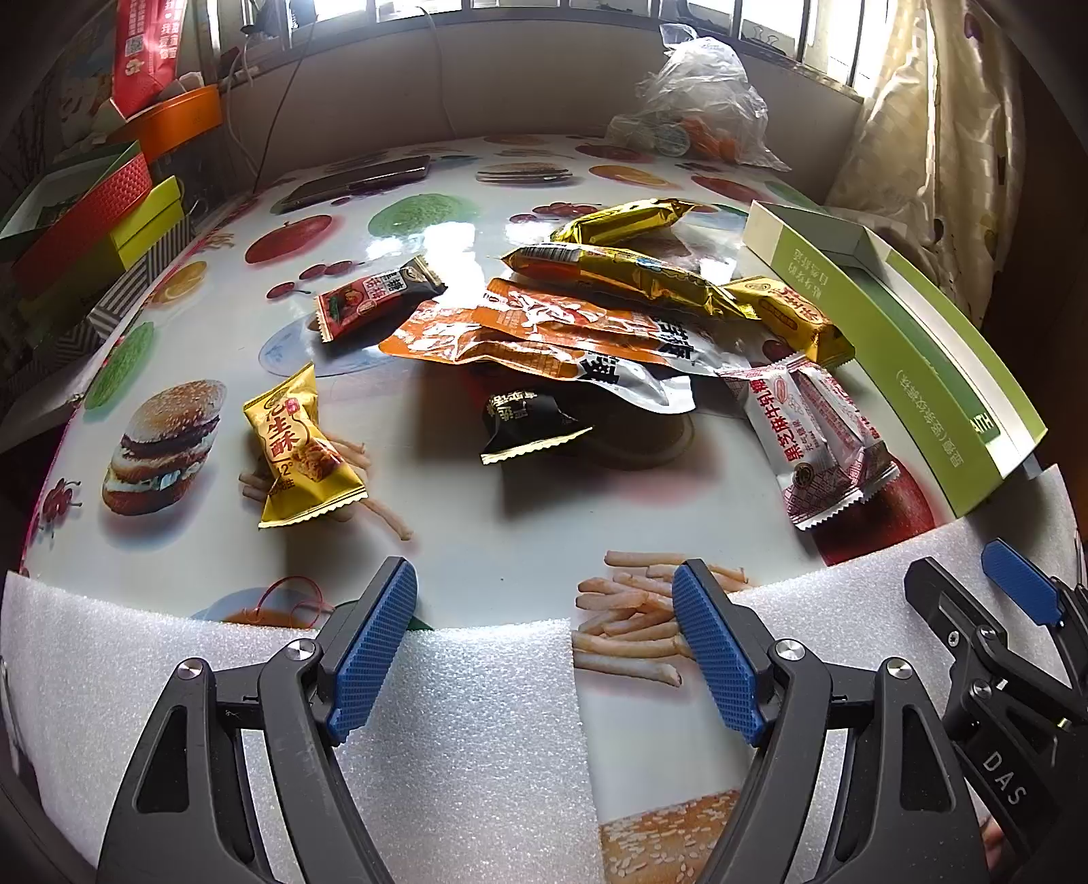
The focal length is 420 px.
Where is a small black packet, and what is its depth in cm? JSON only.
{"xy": [528, 426], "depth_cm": 14.1}
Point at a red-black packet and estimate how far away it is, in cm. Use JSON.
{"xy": [378, 296], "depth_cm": 18.4}
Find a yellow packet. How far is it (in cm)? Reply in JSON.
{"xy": [303, 456], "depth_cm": 12.6}
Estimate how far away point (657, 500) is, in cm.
13.9
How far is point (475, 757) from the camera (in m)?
0.087
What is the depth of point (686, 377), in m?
0.162
